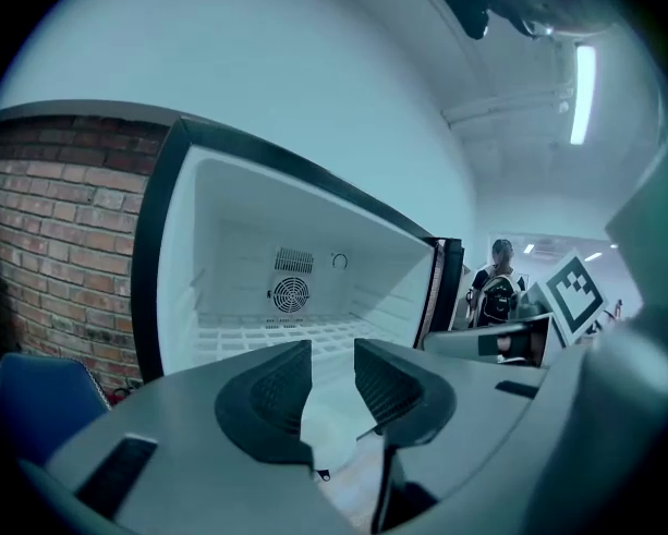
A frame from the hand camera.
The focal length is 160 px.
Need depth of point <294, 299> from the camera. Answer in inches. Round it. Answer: about 14 inches
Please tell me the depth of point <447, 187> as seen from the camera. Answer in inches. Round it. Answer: about 43 inches
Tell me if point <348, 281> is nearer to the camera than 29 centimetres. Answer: no
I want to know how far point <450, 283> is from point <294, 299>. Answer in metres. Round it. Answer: about 0.32 metres
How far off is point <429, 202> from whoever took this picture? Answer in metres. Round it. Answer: about 0.90 metres
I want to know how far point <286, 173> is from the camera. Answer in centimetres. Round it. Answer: about 12 centimetres
